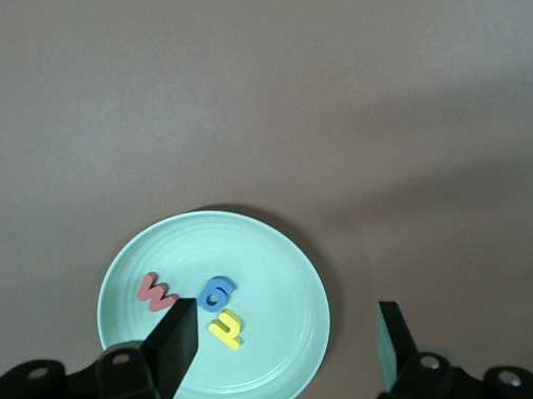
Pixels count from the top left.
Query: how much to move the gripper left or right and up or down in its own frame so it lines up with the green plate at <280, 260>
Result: You'd move 1.9 cm left and 2.9 cm down.
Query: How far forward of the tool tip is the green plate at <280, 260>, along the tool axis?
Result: Approximately 19.2 cm.
